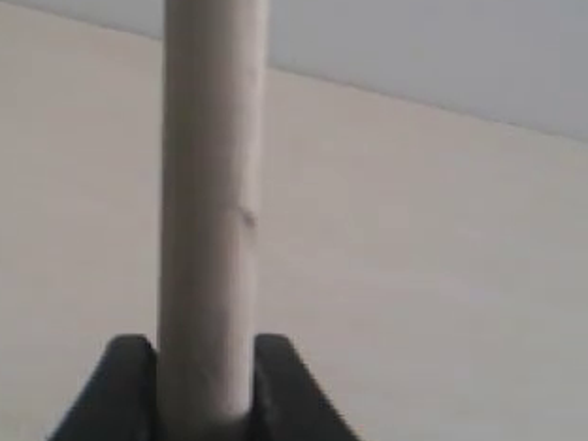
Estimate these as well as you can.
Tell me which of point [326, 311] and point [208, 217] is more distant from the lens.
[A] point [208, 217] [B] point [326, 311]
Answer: [B] point [326, 311]
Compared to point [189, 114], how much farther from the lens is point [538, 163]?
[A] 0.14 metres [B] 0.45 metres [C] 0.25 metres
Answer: [B] 0.45 metres
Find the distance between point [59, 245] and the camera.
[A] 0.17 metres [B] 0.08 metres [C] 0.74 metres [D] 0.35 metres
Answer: [D] 0.35 metres
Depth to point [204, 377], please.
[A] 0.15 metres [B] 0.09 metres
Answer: [B] 0.09 metres
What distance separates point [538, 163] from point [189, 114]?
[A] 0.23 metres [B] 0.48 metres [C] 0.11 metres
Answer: [B] 0.48 metres
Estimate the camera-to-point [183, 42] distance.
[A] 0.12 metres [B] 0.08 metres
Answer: [B] 0.08 metres
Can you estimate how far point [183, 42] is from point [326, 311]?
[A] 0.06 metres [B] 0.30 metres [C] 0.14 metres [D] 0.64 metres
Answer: [B] 0.30 metres
